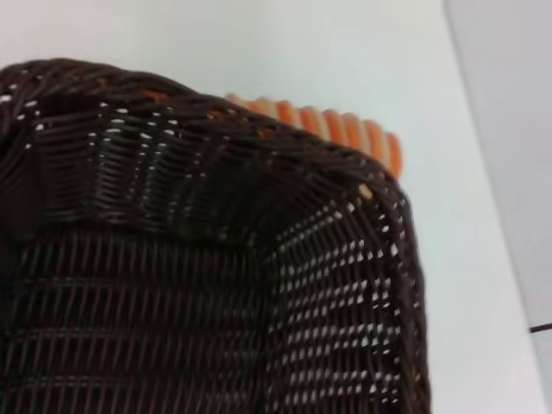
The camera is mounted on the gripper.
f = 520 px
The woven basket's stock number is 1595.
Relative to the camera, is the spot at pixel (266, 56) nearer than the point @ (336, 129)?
No

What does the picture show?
A dark brown woven basket sits on a white surface, with a ridged orange and cream object partly hidden behind it.

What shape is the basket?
Roughly rectangular with rounded corners

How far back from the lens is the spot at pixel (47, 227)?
I'd say 0.310m.

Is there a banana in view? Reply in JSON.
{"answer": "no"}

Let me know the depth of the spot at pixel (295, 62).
Estimated at 0.429m.

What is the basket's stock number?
1595

